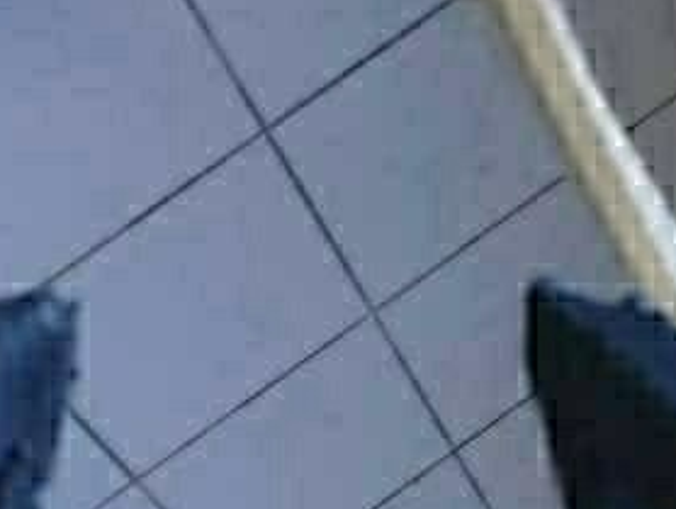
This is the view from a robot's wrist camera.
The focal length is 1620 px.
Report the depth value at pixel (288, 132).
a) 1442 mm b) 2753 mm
a) 1442 mm
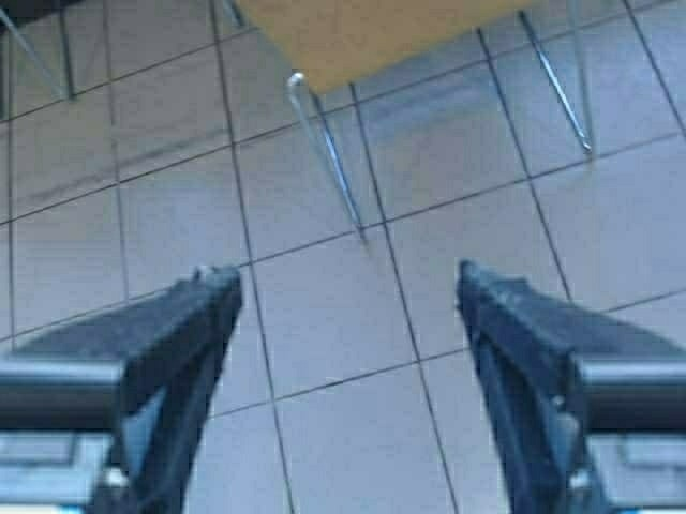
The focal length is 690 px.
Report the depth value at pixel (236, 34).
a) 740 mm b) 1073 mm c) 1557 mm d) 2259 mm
c) 1557 mm
